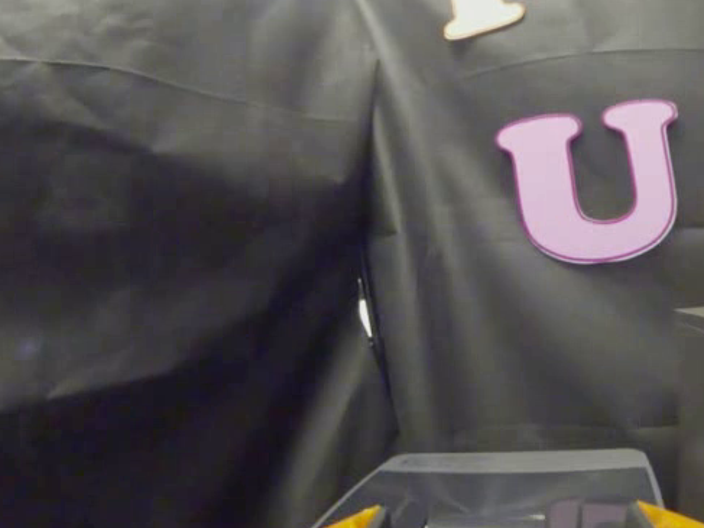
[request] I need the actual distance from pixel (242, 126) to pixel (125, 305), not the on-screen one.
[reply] 8 inches
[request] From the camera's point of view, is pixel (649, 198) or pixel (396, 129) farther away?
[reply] Pixel (396, 129)
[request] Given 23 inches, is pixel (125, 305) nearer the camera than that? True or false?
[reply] True
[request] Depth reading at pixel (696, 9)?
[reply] 12 inches
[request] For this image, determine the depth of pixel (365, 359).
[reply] 17 inches
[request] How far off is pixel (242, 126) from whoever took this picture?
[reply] 17 inches
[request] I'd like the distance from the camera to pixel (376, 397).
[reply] 17 inches
